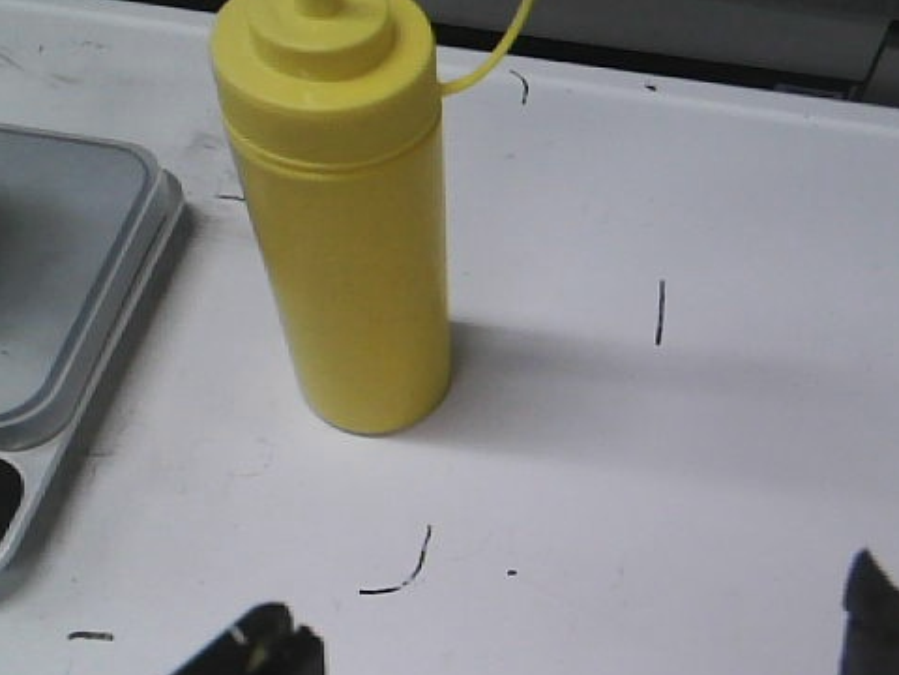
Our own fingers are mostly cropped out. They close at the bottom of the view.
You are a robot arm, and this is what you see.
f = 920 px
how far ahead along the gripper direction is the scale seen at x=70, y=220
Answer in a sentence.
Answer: Counting only the direction the gripper points, the scale is ahead of the jaw tips by 10.9 inches.
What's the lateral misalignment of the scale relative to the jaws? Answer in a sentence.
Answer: In the left-right direction, the scale is displaced from the claw by 7.9 inches to the left.
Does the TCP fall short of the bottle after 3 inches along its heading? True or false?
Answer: true
